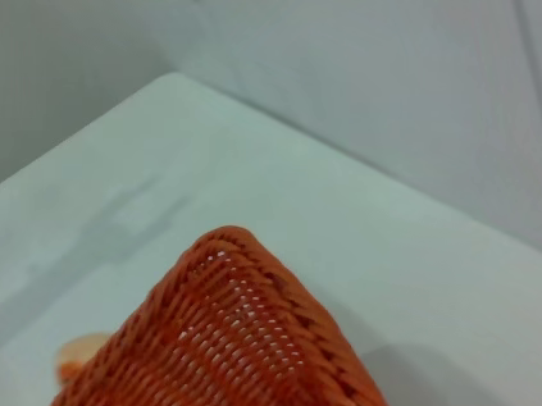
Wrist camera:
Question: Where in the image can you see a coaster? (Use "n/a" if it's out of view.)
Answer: n/a

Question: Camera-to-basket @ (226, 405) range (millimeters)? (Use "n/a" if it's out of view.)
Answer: 440

